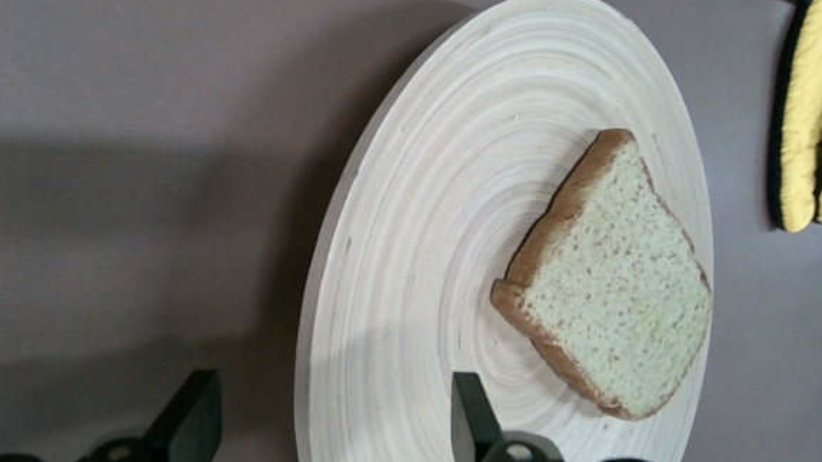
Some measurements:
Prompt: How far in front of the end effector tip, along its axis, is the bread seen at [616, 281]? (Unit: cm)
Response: 13.3cm from the fingertips.

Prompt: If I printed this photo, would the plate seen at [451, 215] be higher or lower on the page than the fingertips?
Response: In the photo, the plate seen at [451, 215] appears higher than the fingertips.

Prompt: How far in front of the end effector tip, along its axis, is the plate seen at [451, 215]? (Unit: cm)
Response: 8.4cm from the fingertips.

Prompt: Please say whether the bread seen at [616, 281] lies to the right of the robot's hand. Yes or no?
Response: Yes.

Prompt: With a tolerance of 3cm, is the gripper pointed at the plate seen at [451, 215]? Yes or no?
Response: No.

